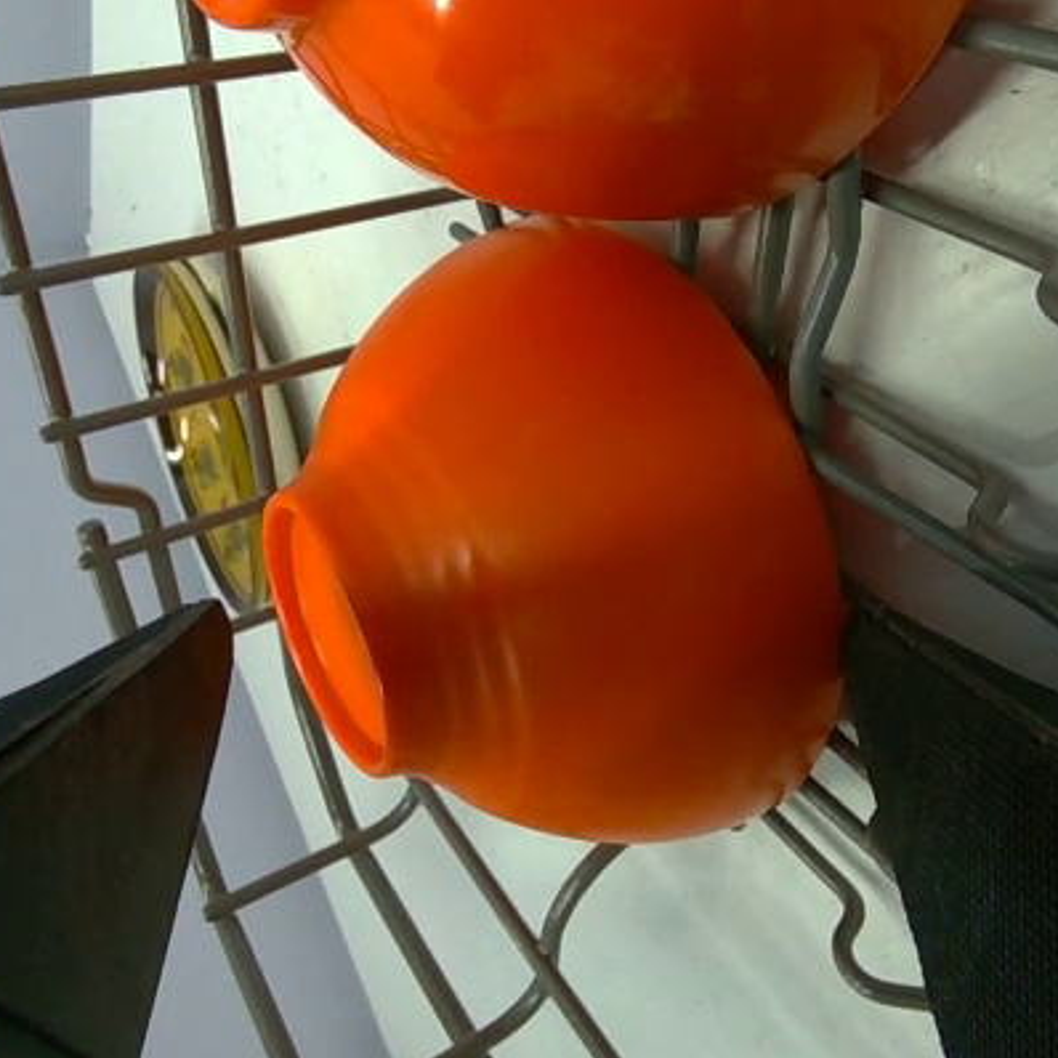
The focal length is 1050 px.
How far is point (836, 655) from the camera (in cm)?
14.8
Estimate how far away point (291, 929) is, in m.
0.705
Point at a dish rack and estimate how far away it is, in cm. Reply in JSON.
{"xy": [833, 405], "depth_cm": 14.8}
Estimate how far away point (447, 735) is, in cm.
14.8
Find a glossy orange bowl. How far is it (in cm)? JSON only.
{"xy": [551, 559], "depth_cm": 13.3}
